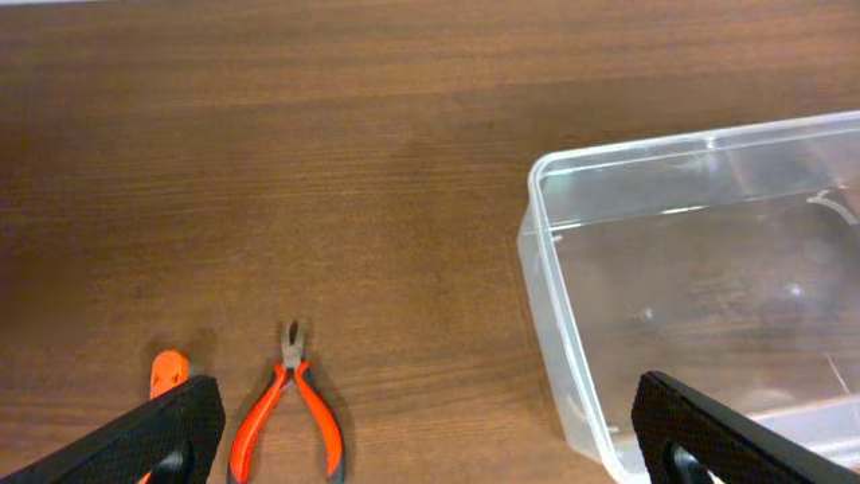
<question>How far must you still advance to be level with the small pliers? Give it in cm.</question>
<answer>Approximately 16.5 cm.</answer>
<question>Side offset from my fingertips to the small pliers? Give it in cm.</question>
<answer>Left 9.7 cm.</answer>
